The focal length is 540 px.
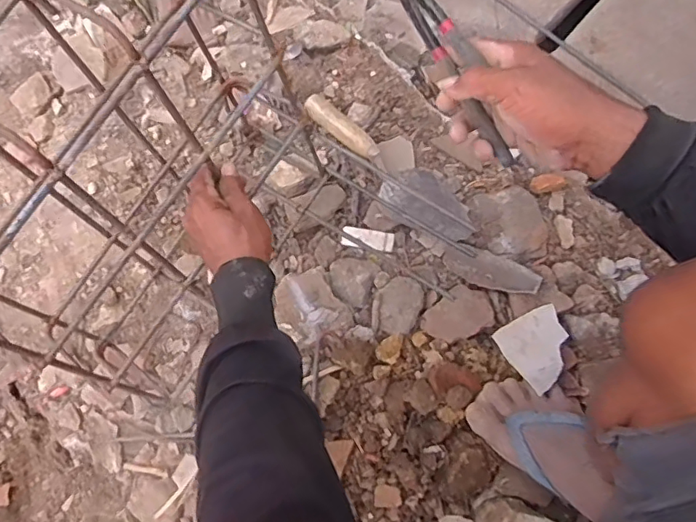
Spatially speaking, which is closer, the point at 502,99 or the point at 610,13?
the point at 502,99

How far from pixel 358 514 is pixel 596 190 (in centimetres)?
52.8

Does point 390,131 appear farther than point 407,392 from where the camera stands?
Yes

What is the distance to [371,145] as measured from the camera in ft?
2.523

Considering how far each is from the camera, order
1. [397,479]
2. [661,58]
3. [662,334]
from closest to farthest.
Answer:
[662,334] < [397,479] < [661,58]

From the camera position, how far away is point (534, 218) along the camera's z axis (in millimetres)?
784

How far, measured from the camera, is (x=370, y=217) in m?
0.787

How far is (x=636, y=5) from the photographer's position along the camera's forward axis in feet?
3.108

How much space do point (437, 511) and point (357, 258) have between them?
1.150 feet

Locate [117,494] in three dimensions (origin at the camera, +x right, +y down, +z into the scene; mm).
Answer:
(-339, 342, 790)

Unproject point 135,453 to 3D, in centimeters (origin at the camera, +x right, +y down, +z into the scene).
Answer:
(-30.9, 27.9, 78.1)

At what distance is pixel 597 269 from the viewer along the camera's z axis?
777 mm

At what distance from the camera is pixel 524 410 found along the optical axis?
68.9 cm

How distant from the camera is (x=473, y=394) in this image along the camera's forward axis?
71.3cm

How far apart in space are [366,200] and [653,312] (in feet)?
1.681

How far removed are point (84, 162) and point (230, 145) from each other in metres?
0.217

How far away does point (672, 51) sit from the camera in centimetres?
93.6

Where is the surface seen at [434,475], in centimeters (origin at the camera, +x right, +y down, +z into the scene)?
(11.1, 27.5, 70.0)

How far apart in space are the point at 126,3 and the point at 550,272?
30.14 inches

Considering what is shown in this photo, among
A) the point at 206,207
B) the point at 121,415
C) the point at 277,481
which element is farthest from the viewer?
the point at 121,415

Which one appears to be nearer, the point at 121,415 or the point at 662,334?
the point at 662,334

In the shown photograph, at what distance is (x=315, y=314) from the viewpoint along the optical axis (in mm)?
757

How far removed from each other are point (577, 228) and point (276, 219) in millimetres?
433
